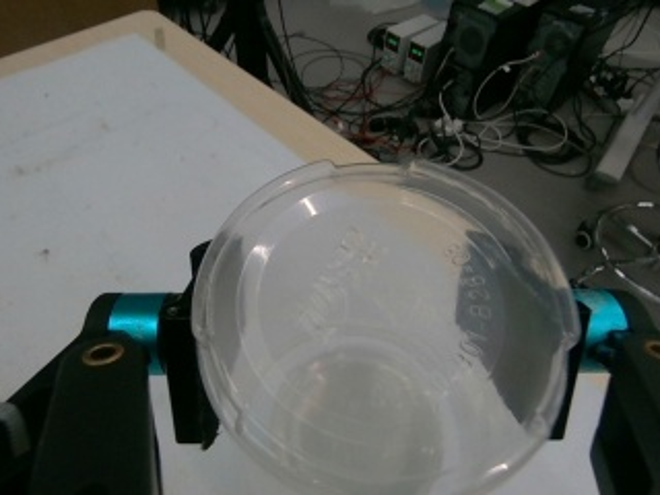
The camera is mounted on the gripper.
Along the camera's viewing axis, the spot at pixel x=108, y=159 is 0.446 m out.
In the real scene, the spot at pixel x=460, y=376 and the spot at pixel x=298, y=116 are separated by 0.493 m, point to point.
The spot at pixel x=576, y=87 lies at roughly 1.629 m from the camera.
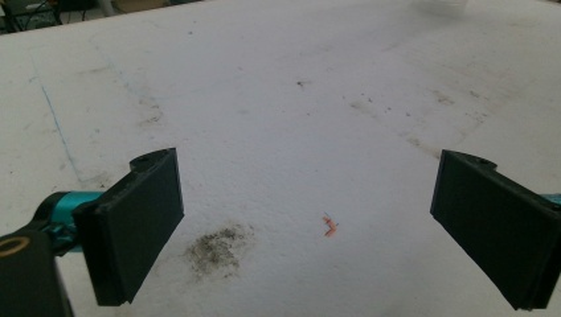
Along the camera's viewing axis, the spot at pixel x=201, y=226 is 0.140 m out.
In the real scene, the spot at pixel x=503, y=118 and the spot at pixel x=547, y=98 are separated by 0.064 m, point to point.
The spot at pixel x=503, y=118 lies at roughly 0.217 m from the camera.
